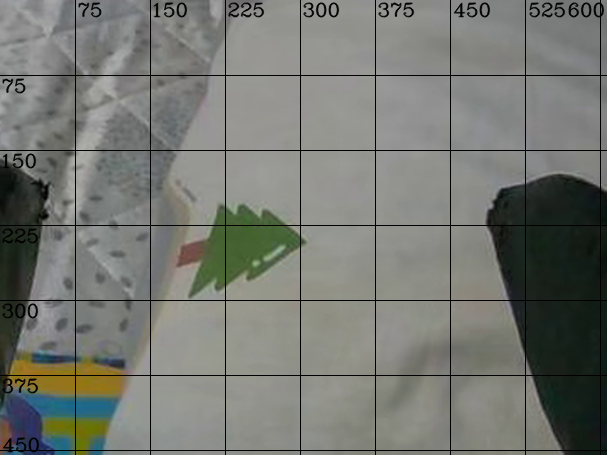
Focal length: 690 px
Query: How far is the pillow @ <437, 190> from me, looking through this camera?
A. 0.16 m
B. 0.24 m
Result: B.
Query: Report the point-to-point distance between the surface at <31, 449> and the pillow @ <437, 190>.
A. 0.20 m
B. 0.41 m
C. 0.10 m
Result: A.
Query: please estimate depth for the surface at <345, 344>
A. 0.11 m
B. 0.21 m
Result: B.
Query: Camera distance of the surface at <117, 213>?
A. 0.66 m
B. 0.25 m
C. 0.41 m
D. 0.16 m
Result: C.
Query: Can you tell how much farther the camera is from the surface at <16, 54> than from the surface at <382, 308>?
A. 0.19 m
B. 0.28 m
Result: B.
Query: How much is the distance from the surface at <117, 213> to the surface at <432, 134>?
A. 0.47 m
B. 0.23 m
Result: B.
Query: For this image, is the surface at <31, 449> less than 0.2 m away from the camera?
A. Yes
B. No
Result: B.
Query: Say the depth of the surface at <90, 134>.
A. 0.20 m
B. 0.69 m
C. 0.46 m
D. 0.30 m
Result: C.
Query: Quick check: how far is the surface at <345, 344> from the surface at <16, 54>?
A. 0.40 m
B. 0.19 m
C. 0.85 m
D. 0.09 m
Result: A.
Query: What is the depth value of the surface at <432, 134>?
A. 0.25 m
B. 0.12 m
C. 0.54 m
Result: A.
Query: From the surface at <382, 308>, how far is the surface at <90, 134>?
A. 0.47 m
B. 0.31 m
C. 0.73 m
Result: B.
